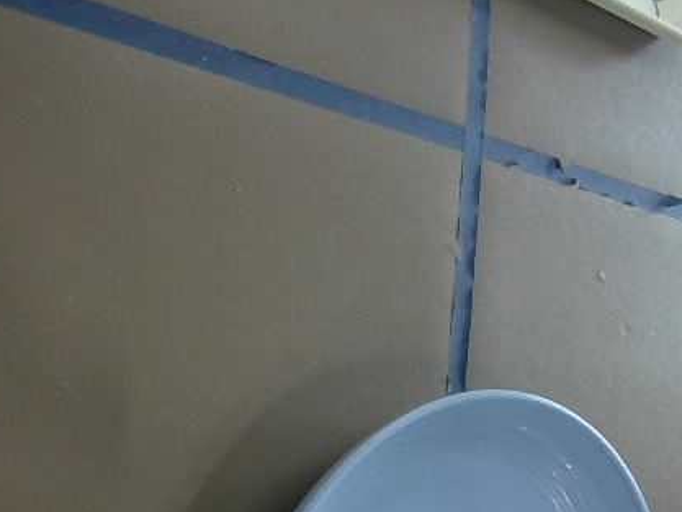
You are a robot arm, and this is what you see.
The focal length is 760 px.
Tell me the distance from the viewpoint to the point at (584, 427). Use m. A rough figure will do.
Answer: 0.28
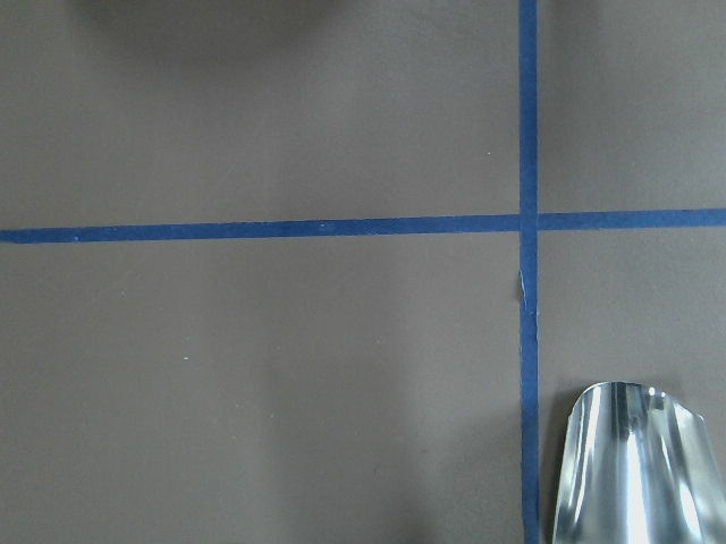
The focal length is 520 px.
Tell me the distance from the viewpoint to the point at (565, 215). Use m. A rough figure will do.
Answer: 0.31
